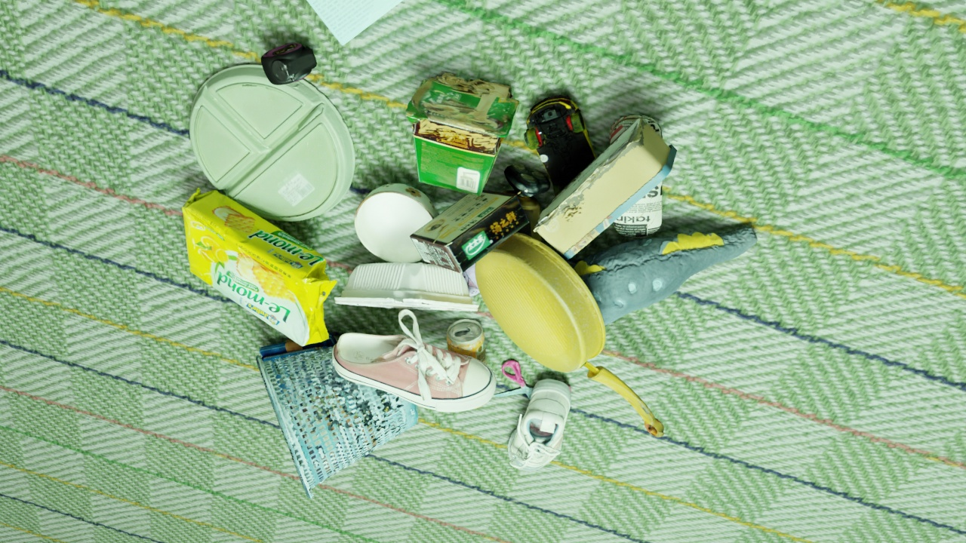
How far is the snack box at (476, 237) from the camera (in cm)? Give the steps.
Edge pixels: (426, 261), (516, 196)
Real size ≈ 13.7 cm
Size in the image = sqrt((516 - 426)^2 + (261 - 196)^2) = 111 px
Focal length ≈ 690 px
Distance from the camera = focal length * real size / size in the image = 690 * 13.7 / 111 = 85.2 cm
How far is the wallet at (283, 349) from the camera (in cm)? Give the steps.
Edge pixels: (260, 354), (338, 334)
Real size ≈ 13.6 cm
Size in the image = sqrt((338 - 260)^2 + (354 - 334)^2) = 81 px
Distance from the camera = focal length * real size / size in the image = 690 * 13.6 / 81 = 115.9 cm
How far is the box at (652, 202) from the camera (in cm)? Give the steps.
Edge pixels: (634, 115), (637, 236)
Real size ≈ 14.9 cm
Size in the image = sqrt((637 - 634)^2 + (236 - 115)^2) = 121 px
Distance from the camera = focal length * real size / size in the image = 690 * 14.9 / 121 = 85.0 cm
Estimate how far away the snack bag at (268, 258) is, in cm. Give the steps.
Edge pixels: (183, 216), (323, 308)
Real size ≈ 23.7 cm
Size in the image = sqrt((323 - 183)^2 + (308 - 216)^2) = 168 px
Distance from the camera = focal length * real size / size in the image = 690 * 23.7 / 168 = 97.3 cm
